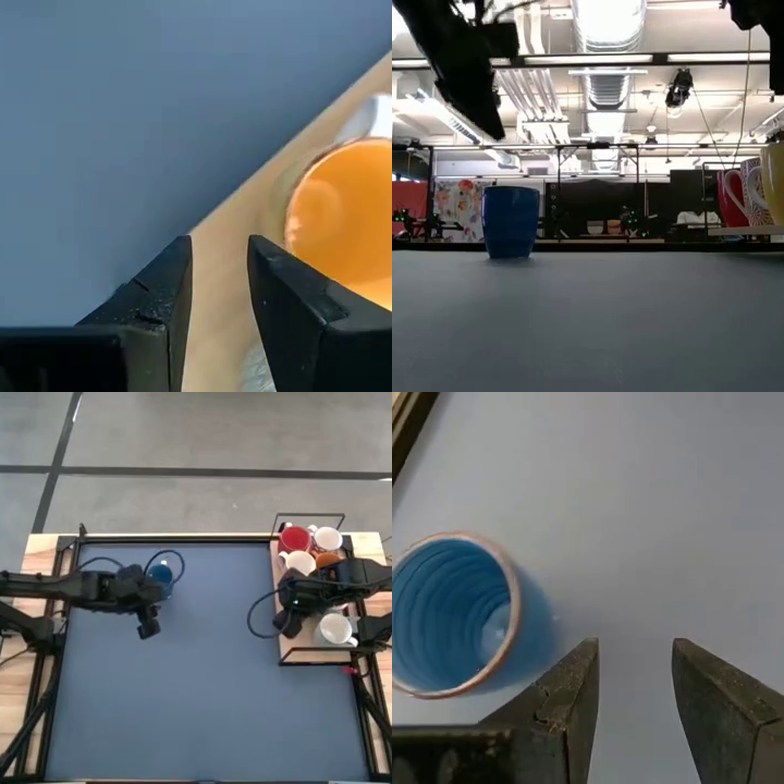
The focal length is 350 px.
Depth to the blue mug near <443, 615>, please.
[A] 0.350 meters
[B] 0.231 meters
B
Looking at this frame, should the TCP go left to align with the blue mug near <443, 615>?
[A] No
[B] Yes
B
